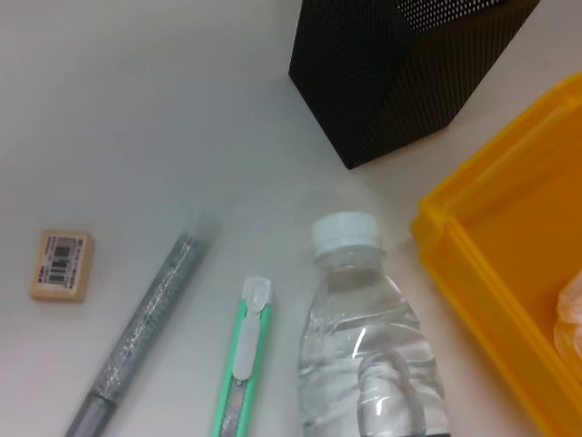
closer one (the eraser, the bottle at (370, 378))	The bottle
